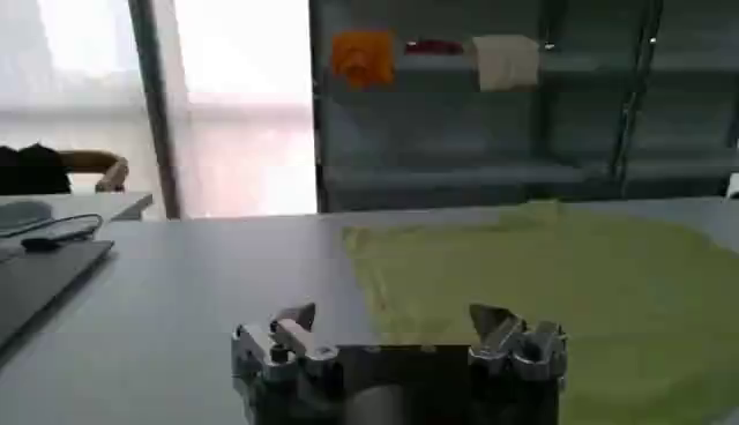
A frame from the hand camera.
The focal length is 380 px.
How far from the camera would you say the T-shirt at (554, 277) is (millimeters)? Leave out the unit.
446
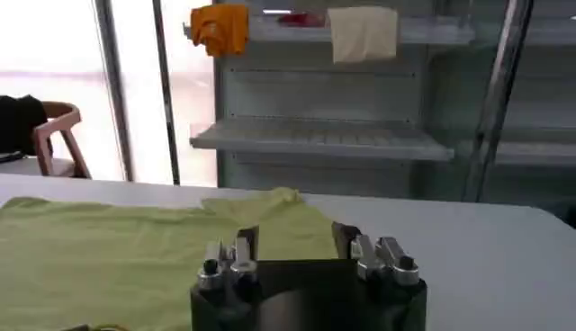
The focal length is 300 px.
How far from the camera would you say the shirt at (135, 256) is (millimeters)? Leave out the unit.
331
